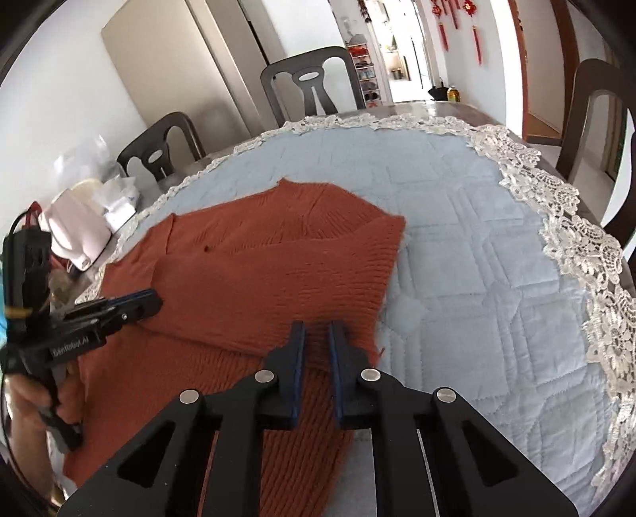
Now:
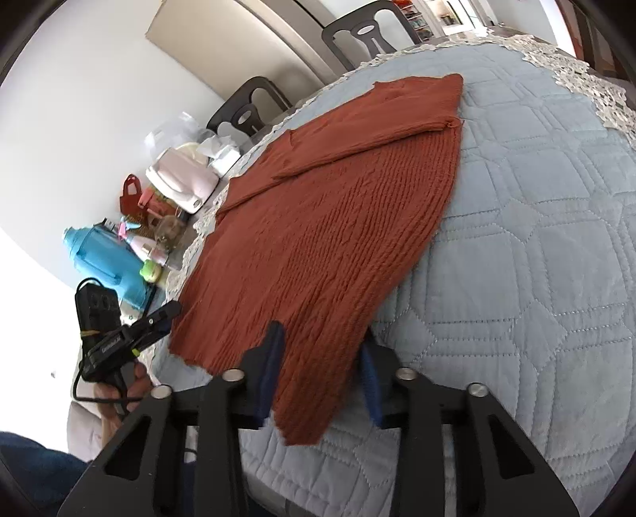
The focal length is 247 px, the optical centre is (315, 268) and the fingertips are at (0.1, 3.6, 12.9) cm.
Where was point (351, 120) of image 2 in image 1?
[228, 255]
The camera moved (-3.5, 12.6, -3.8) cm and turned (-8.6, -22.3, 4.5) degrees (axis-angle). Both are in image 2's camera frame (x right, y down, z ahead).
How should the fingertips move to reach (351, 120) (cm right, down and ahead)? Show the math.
In image 1: (228, 255)
Lens distortion: too large to triangulate
Depth by eye ≈ 22.6 cm
Right of the camera ≈ 3.8 cm
Down from the camera ≈ -15.7 cm
Offset = (right, down, depth) − fingertips = (3.8, -15.7, 22.6) − (0.1, 3.6, 12.9) = (3.7, -19.3, 9.7) cm
Between the fingers? no
